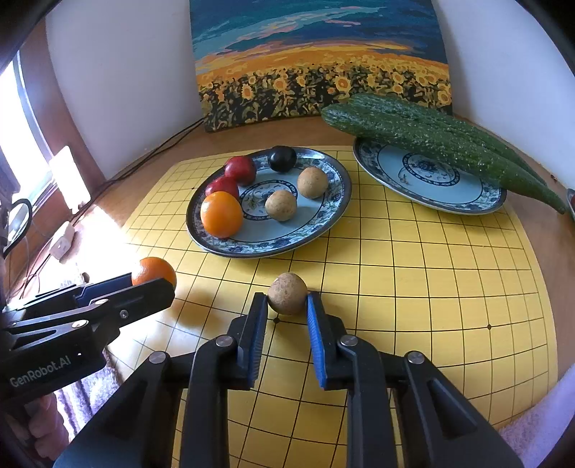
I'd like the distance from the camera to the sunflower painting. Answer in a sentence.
It's 29.3 cm away.
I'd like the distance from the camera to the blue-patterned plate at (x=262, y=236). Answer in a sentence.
It's 16.6 cm away.
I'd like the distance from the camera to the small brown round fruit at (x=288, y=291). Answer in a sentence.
It's 11.4 cm away.
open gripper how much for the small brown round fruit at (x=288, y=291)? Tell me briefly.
roughly 2.1 cm
